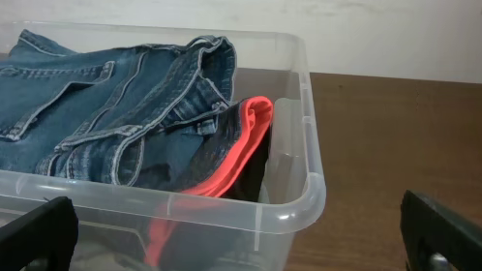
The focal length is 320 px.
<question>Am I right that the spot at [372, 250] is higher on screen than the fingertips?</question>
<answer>No.</answer>
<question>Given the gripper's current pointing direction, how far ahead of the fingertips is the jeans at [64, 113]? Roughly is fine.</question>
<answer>About 16 centimeters along the axis.</answer>
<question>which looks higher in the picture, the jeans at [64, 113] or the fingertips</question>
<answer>In the picture, the jeans at [64, 113] appears higher than the fingertips.</answer>
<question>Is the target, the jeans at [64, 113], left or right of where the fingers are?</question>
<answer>For the jeans at [64, 113], it's left.</answer>
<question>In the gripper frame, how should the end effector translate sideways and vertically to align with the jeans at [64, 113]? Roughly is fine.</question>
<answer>It's 13 centimeters to the left and 5 centimeters down.</answer>
